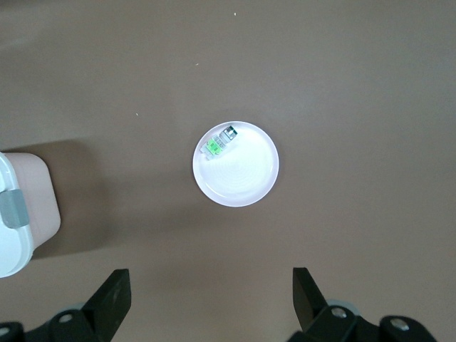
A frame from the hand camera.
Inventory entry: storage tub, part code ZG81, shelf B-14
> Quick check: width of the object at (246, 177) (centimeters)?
Approximately 18.7cm.
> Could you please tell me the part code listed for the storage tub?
ZG81
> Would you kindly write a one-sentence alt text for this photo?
A robot gripper's black fingers face a plain brownish-grey surface with a round pale plate holding a small item, and a white container at the left edge.
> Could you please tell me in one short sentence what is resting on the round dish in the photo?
A small, clear item with a green patch and a dark end is resting on the dish.
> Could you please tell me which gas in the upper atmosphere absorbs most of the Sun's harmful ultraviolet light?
Ozone
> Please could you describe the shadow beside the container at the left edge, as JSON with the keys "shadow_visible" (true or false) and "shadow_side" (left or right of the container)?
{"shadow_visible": true, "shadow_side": "right"}
